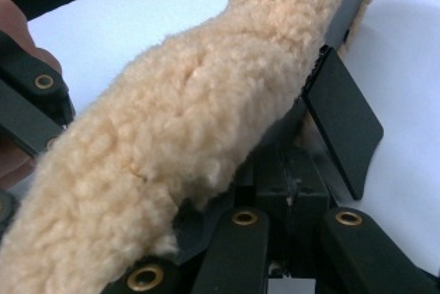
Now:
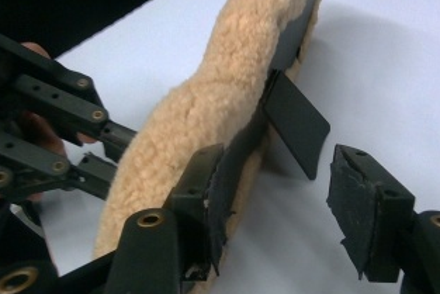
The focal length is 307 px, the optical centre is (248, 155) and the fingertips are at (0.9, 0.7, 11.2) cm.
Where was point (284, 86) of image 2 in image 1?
[335, 69]
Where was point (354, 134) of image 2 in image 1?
[404, 148]
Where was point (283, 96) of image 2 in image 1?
[332, 82]
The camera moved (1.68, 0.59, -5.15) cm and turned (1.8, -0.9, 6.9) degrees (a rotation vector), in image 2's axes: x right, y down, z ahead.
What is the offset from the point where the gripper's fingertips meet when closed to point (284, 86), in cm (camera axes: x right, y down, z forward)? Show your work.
Match in image 1: (335, 69)
Lens distortion: small
With the camera's turn undone = (335, 69) rotated by (-1.8, 0.9, -6.9) degrees = (329, 69)
Disparity in x = 329 - 284 = 45 px
Pixels from centre = 329 - 248 = 81 px
Depth = (focal length · move right - pixels from centre · move ahead) / disparity = (307 · 1.68 - 81 · (-5.15)) / 45 = (515.76 - (-417.15)) / 45 = 932.91 / 45 = 20.7 cm
Right of the camera = (x - centre x) · depth / focal length = (284 - 248) · 20.7 / 307 = 2.4 cm
Down from the camera = (y - centre y) · depth / focal length = (86 - 155) · 20.7 / 307 = -4.7 cm
Offset = (right, down, depth) - fingertips = (2.4, -4.7, 20.7) - (0.9, 0.7, 11.2) = (1.5, -5.4, 9.5) cm
Would closing now pinch that exact spot? no
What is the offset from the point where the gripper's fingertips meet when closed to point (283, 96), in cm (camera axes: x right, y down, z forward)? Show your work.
Match in image 1: (332, 82)
Lens distortion: small
With the camera's turn undone = (332, 82) rotated by (-1.8, 0.9, -6.9) degrees = (328, 82)
Disparity in x = 328 - 283 = 45 px
Pixels from centre = 328 - 248 = 80 px
Depth = (focal length · move right - pixels from centre · move ahead) / disparity = (307 · 1.68 - 80 · (-5.15)) / 45 = (515.76 - (-412)) / 45 = 927.76 / 45 = 20.6 cm
Right of the camera = (x - centre x) · depth / focal length = (283 - 248) · 20.6 / 307 = 2.3 cm
Down from the camera = (y - centre y) · depth / focal length = (96 - 155) · 20.6 / 307 = -4.0 cm
Offset = (right, down, depth) - fingertips = (2.3, -4.0, 20.6) - (0.9, 0.7, 11.2) = (1.4, -4.7, 9.4) cm
Would closing now pinch that exact spot? no
